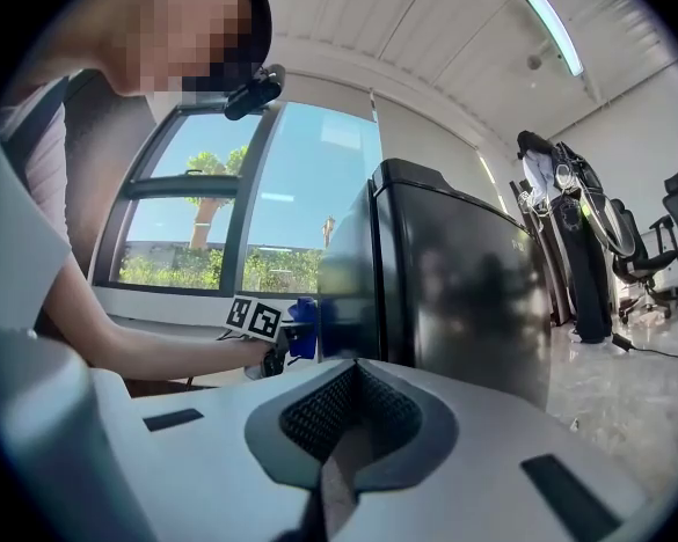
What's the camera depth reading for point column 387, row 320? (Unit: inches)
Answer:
5.2
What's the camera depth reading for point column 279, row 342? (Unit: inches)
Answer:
12.1
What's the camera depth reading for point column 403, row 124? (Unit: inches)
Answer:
55.5
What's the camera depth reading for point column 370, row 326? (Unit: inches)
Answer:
5.8
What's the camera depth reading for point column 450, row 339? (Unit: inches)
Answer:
4.6
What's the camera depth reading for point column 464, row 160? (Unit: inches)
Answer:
64.6
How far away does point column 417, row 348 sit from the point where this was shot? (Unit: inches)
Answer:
4.4
